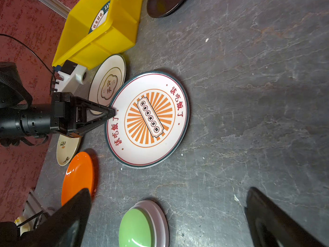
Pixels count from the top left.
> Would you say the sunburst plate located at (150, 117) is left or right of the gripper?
Left
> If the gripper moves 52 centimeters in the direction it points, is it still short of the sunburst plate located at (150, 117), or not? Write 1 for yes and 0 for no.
0
